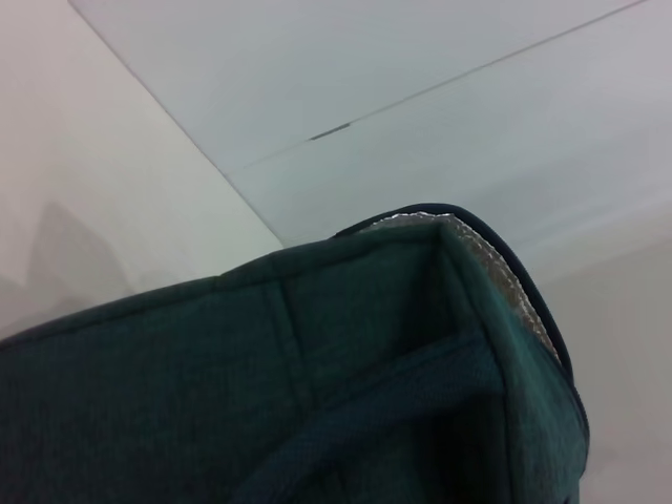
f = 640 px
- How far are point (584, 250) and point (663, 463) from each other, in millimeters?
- ~515 mm
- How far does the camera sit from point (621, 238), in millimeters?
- About 1358 mm.
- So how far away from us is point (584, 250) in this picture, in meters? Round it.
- About 1.36 m.
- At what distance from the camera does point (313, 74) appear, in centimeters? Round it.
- I'd estimate 57 cm.
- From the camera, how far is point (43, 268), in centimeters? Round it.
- That's 30 cm.
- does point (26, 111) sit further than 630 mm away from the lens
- no
